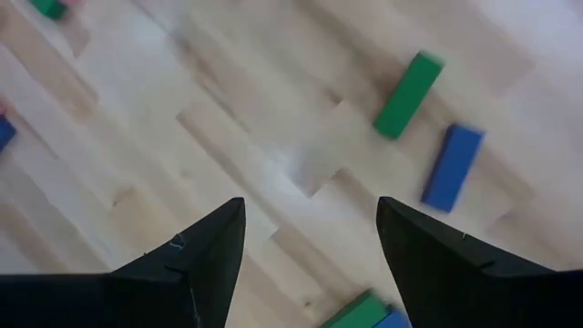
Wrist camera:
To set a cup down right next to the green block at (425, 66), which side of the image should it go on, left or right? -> Right
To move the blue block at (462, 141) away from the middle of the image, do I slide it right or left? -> Right
